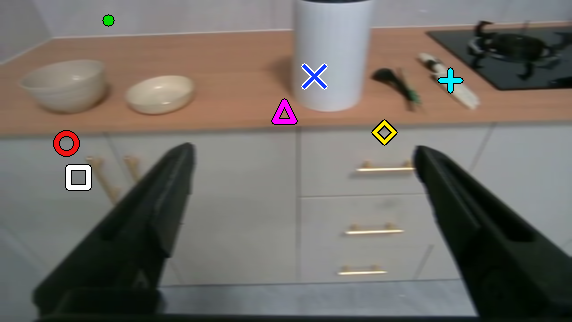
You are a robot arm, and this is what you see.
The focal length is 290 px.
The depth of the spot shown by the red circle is 59.3 centimeters.
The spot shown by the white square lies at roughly 66.3 centimeters from the camera.
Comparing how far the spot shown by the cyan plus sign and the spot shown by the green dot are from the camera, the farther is the spot shown by the green dot.
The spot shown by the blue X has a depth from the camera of 51.7 centimeters.
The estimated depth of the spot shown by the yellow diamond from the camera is 58.1 centimeters.
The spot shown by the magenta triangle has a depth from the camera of 55.5 centimeters.
